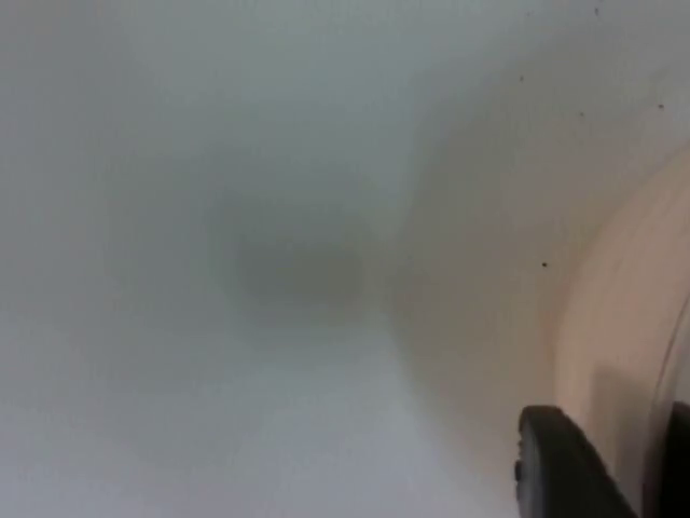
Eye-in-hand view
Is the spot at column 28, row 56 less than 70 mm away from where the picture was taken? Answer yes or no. No.
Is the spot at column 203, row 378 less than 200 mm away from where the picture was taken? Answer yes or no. Yes.
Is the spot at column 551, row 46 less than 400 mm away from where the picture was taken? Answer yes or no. Yes.
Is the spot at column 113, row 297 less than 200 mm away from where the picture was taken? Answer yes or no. Yes.
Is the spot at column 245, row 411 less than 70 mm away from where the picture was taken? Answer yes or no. No.
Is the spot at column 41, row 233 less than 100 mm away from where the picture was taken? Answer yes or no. No.
